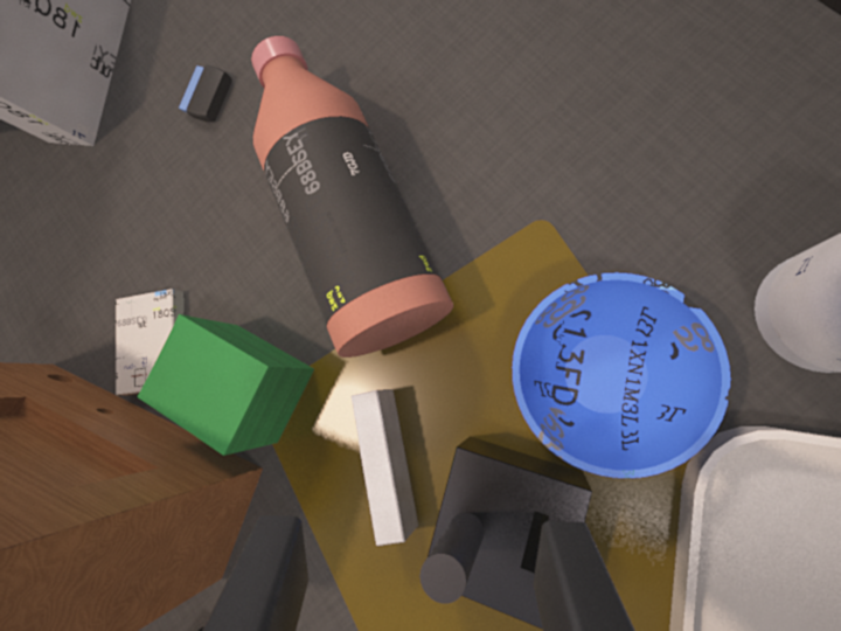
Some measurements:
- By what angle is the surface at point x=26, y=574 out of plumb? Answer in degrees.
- 0°
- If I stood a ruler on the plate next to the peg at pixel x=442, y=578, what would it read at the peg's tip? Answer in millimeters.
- 54 mm
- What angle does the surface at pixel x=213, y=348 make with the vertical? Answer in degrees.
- 90°
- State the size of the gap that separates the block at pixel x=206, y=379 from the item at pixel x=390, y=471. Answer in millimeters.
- 39 mm
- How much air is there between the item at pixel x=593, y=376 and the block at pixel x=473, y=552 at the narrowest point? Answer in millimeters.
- 7 mm
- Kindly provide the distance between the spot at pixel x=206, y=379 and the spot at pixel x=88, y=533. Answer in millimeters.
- 86 mm
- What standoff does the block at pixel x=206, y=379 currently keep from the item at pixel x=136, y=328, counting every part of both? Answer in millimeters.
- 14 mm
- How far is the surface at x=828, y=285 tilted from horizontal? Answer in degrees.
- 90°
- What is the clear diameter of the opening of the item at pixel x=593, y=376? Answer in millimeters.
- 84 mm
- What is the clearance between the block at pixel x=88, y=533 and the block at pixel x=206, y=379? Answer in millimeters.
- 19 mm
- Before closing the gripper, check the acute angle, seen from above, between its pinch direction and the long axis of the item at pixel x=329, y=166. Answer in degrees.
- 64°
